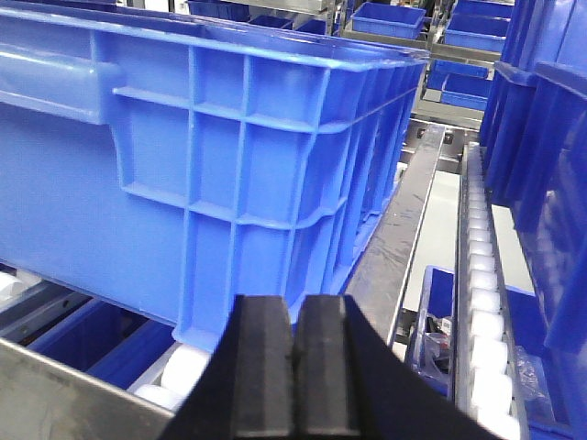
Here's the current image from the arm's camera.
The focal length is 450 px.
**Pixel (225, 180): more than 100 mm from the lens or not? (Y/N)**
Y

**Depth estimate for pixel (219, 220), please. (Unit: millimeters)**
I'd say 231 mm.

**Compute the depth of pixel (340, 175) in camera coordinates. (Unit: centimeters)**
It's 24.7 cm away.

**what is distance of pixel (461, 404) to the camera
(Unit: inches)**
I'd estimate 10.5 in.

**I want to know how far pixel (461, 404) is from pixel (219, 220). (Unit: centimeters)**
Close to 18.0 cm.

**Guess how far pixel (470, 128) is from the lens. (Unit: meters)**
That's 0.999 m.

